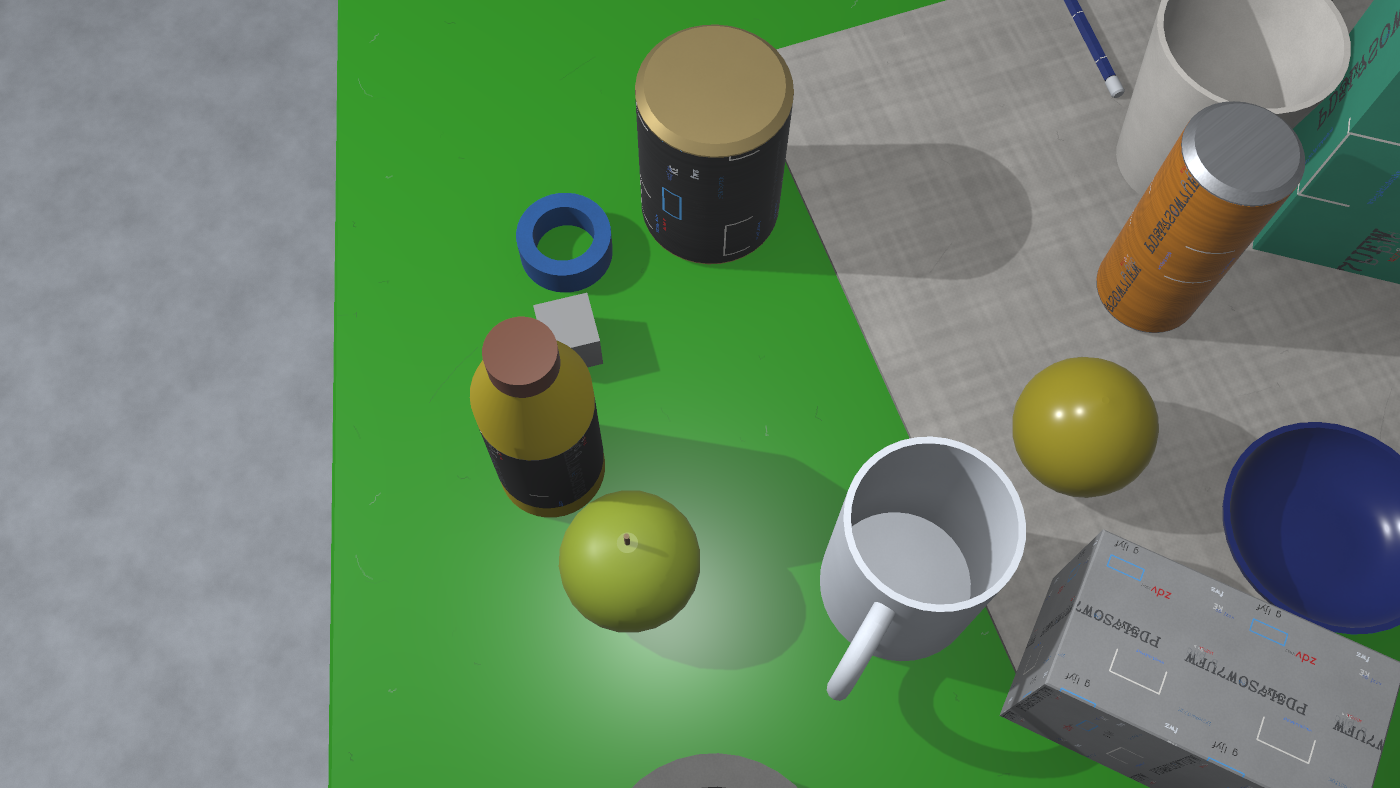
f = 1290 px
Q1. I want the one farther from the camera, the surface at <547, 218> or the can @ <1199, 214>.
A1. The surface at <547, 218>

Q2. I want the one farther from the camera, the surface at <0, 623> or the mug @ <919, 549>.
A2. The surface at <0, 623>

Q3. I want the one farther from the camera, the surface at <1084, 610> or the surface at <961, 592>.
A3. The surface at <961, 592>

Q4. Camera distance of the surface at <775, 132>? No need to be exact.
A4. 59 cm

